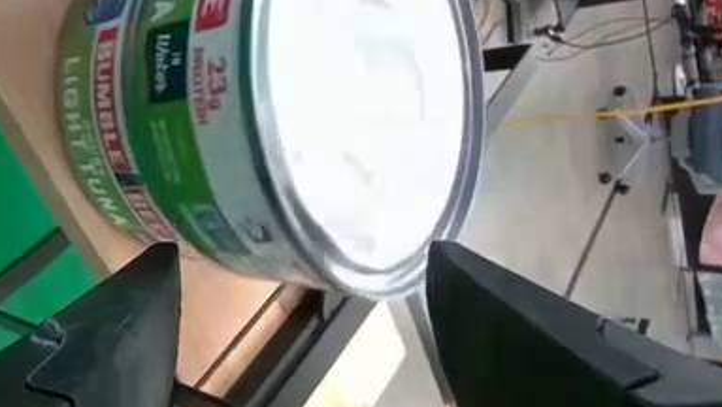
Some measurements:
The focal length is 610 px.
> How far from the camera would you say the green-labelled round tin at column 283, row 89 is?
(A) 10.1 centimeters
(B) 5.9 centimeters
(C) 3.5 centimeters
(A)
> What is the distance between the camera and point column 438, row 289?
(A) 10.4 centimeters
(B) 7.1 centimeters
(A)
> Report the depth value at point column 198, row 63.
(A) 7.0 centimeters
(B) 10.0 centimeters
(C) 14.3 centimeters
(B)
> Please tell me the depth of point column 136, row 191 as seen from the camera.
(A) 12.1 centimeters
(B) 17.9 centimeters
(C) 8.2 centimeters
(A)
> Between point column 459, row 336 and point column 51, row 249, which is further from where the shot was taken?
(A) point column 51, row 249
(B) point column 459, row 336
(A)
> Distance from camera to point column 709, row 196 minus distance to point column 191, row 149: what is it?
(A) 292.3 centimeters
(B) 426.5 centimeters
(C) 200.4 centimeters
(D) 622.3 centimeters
(B)
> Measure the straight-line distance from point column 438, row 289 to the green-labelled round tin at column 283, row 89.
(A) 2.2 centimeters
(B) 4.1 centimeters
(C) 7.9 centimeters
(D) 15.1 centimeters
(B)
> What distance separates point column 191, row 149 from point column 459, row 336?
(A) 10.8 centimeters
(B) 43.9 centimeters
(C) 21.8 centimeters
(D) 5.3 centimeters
(D)
